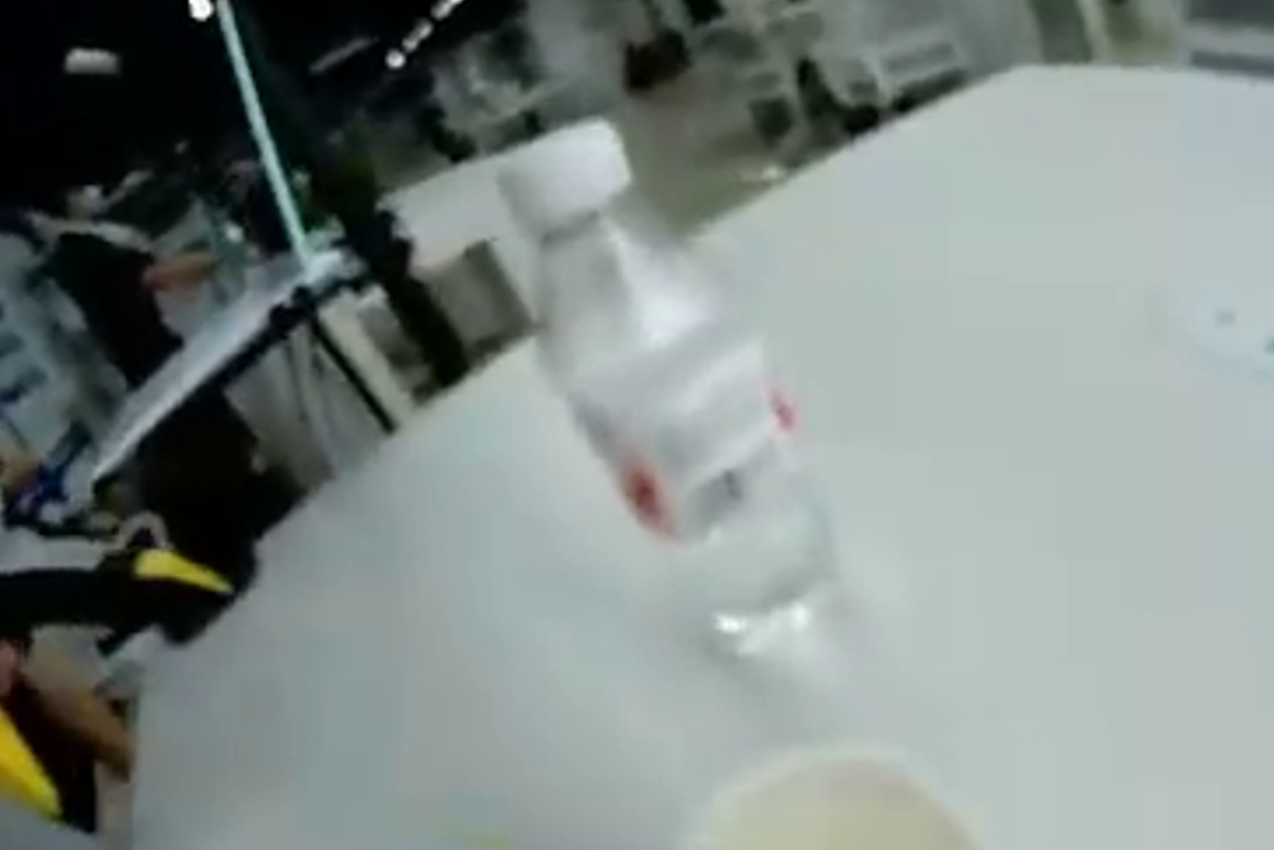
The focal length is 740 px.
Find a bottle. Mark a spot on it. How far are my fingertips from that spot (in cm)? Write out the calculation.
Where the fingertips would meet: at (695, 837), depth ≈ 12.8 cm
Bottle: at (663, 379), depth ≈ 18.5 cm
Ahead = object depth − fingertip depth = 18.5 − 12.8 = 5.7 cm
Right of the fingertips ≈ -0.4 cm
Down from the fingertips ≈ -9.5 cm
Total distance = √(ahead² + right² + down²) = √(5.7² + (-0.4)² + (-9.5)²) = 11.1 cm
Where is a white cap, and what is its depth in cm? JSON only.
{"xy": [572, 173], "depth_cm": 16.6}
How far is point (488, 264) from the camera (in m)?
1.896
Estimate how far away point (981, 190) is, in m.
0.474
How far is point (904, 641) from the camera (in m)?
0.231
